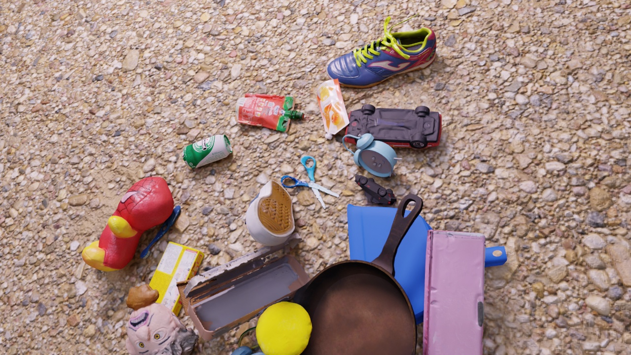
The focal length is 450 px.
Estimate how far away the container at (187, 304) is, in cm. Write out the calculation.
Edge pixels: (215, 278), (186, 313)
Physical size across the line of sight: about 8.4 cm
Size in the image = sqrt((215 - 186)^2 + (313 - 278)^2) = 45 px
Distance from the camera = focal length * physical size / size in the image = 450 * 8.4 / 45 = 84.0 cm
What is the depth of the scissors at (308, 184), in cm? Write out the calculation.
Edge pixels: (300, 158), (338, 197)
Physical size across the line of sight: about 11.1 cm
Size in the image = sqrt((338 - 300)^2 + (197 - 158)^2) = 54 px
Distance from the camera = focal length * physical size / size in the image = 450 * 11.1 / 54 = 92.5 cm
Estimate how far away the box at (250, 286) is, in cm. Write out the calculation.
Edge pixels: (187, 313), (301, 264)
Physical size across the line of sight: about 21.1 cm
Size in the image = sqrt((301 - 187)^2 + (313 - 264)^2) = 124 px
Distance from the camera = focal length * physical size / size in the image = 450 * 21.1 / 124 = 76.6 cm
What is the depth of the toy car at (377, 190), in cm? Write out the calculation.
Edge pixels: (354, 176), (396, 200)
Physical size across the line of sight: about 9.3 cm
Size in the image = sqrt((396 - 354)^2 + (200 - 176)^2) = 48 px
Distance from the camera = focal length * physical size / size in the image = 450 * 9.3 / 48 = 87.2 cm
